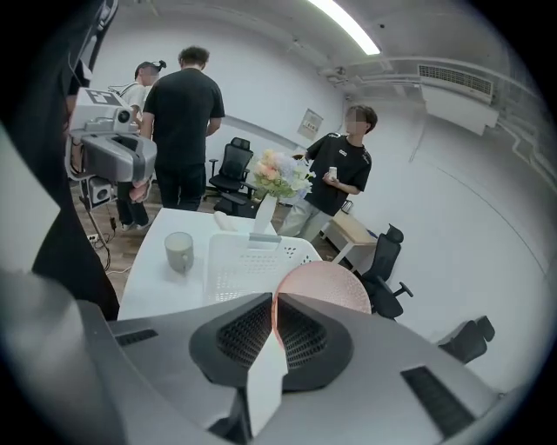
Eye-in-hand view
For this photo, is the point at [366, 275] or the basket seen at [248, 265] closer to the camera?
basket seen at [248, 265]
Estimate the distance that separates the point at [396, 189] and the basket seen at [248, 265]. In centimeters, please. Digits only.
243
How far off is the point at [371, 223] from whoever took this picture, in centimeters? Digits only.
194
